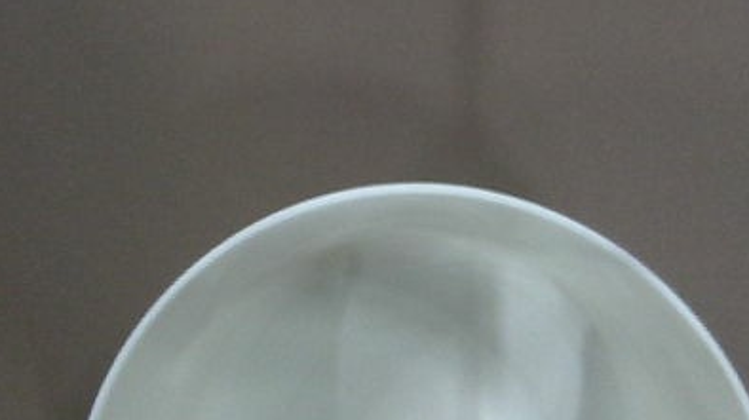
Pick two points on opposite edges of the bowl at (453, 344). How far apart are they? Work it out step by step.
Real size ≈ 11.0 cm
Edge pixels: (107, 377), (736, 377)
Size in the image = 736 - 107 = 629 px
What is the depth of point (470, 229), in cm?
18.1
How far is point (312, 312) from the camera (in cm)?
19.6
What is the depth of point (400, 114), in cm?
20.0
